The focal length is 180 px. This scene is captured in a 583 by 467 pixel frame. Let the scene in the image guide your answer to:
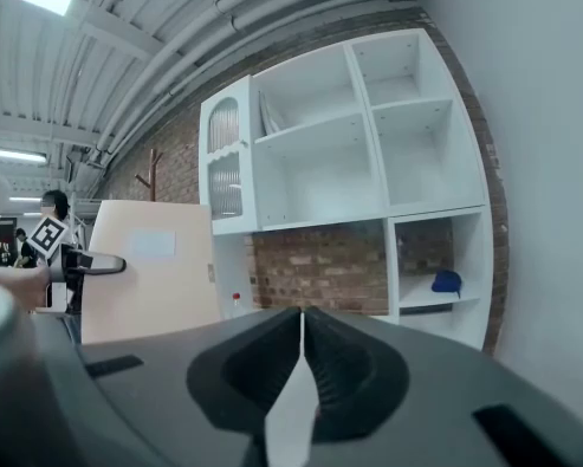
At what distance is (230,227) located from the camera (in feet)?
2.149

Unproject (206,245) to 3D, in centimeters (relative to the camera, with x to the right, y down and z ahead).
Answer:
(-17.3, 2.6, 34.7)

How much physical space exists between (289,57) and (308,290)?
1413 mm

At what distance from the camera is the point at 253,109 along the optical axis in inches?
23.70

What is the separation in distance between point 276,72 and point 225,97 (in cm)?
24.6

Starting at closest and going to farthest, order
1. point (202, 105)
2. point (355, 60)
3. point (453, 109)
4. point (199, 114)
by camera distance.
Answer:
point (453, 109) < point (355, 60) < point (202, 105) < point (199, 114)

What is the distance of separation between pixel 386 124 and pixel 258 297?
1066 mm

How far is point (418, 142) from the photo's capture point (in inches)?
22.27

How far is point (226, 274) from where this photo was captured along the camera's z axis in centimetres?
81.0

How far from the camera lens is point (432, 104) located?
1.185 ft

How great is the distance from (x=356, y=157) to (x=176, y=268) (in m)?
0.720

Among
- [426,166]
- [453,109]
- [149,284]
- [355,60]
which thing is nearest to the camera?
[149,284]

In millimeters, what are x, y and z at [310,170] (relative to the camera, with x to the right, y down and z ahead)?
(84, -280, 761)

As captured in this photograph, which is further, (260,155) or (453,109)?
(260,155)

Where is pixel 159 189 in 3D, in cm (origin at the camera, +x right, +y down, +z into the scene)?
(-125.6, -38.9, 144.6)

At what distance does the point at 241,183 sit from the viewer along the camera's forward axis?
613mm

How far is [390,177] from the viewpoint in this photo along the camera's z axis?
63.2 cm

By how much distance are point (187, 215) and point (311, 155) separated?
0.597 meters

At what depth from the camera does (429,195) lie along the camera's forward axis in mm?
575

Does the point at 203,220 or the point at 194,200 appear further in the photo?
the point at 194,200

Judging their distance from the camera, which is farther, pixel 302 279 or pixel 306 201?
pixel 302 279

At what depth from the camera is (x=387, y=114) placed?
0.437 m

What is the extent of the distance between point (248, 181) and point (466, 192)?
0.711 m
